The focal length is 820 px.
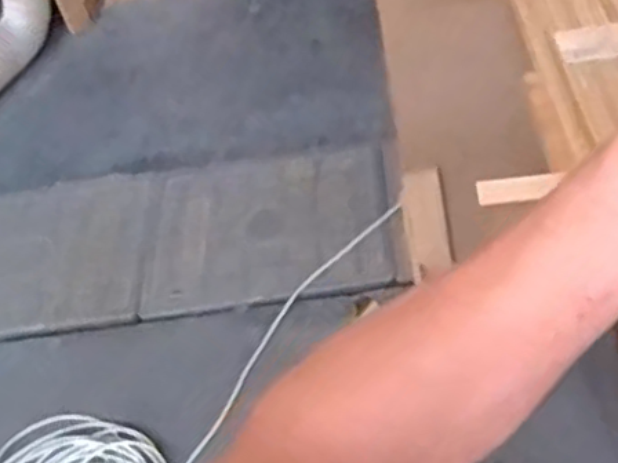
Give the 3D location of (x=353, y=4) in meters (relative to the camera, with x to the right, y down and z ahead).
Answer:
(0.134, -0.676, 2.427)

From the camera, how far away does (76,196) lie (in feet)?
7.092

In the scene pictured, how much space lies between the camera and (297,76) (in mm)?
2159

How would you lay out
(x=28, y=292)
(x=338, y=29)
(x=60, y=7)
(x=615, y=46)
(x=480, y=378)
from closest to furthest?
(x=480, y=378), (x=615, y=46), (x=28, y=292), (x=338, y=29), (x=60, y=7)

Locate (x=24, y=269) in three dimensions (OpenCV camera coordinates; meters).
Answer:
(-0.661, 0.088, 2.022)

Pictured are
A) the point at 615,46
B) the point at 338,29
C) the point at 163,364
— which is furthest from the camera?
the point at 338,29

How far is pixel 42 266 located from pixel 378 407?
1811 millimetres

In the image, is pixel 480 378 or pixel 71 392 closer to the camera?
pixel 480 378

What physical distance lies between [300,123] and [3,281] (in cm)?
78.3

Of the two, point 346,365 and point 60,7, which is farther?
point 60,7

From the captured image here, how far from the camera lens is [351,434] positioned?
0.345 m

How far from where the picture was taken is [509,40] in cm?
118.8

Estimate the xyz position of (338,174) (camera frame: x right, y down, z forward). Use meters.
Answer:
(0.072, -0.138, 1.975)

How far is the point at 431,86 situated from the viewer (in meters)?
1.266

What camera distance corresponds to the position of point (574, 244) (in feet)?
1.085

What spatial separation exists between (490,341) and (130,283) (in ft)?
5.345

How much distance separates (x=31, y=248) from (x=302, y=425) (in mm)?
1863

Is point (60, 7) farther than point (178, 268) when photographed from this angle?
Yes

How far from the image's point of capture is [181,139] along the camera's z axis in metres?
2.185

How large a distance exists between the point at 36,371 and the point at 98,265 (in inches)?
12.49

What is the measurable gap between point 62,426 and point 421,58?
37.12 inches

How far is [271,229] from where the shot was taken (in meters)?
1.895

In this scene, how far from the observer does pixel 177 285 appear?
6.111ft
